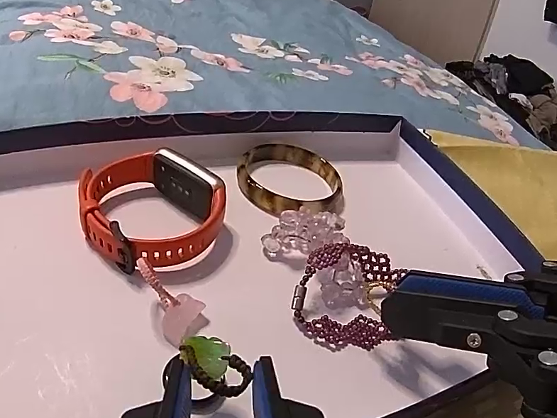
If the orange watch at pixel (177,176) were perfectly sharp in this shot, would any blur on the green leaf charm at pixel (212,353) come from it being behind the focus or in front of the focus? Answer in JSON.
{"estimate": "in front of the focus"}
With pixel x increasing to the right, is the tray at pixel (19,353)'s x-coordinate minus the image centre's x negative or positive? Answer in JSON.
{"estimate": "negative"}
